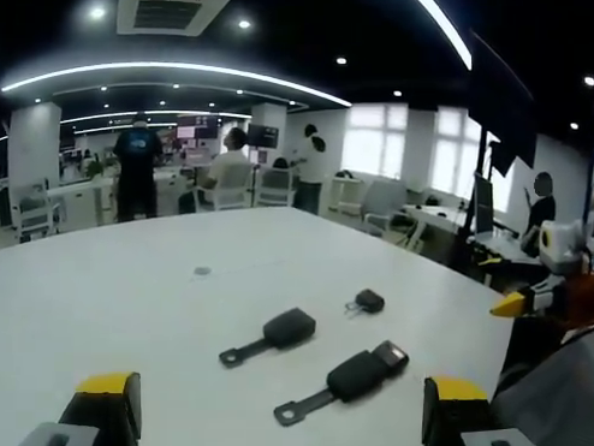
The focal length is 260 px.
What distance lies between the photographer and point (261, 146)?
4.647 metres

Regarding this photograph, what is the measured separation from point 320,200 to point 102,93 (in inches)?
194.82

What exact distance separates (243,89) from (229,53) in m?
1.474

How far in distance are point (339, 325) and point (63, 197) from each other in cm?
322.8

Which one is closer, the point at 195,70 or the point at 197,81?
the point at 195,70

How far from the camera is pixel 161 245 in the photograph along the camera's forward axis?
0.684 metres

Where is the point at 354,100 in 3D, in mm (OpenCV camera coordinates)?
(1268, -2708, 5048)

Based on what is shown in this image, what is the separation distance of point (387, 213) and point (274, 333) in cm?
268.4

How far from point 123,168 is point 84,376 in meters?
2.791

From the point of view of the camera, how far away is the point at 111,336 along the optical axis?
0.958 ft

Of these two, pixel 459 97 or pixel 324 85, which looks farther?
pixel 324 85

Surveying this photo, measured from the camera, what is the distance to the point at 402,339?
0.382 m

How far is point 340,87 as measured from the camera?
442.9 cm

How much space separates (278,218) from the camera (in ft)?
3.744

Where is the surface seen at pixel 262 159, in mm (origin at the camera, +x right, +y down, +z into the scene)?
(-646, -1253, 4850)

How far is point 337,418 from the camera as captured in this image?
0.739 feet

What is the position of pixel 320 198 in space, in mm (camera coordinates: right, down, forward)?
(405, -416, 4384)

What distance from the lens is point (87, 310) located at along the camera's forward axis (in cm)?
33.2

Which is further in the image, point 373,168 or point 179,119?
point 373,168

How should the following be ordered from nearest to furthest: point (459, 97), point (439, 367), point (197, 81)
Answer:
1. point (439, 367)
2. point (459, 97)
3. point (197, 81)

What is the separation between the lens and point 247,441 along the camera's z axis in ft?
0.604

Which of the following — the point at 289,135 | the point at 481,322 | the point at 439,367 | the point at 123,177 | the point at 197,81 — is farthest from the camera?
the point at 289,135

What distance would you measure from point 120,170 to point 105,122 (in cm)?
313.6
